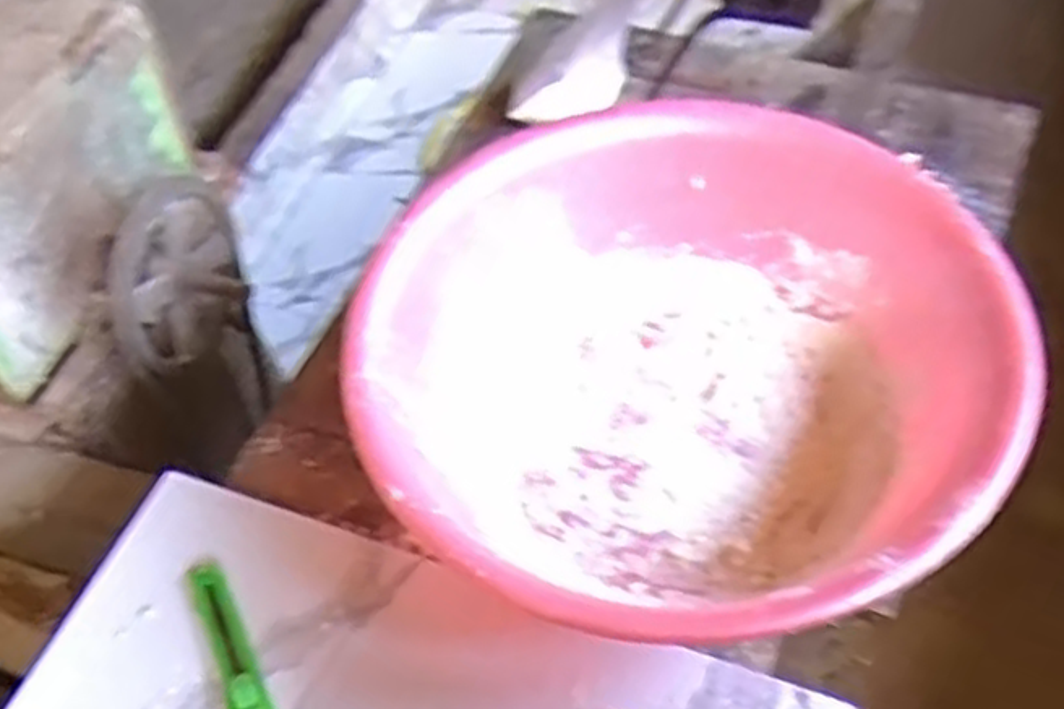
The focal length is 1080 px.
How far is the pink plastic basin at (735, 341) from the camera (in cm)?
72.3
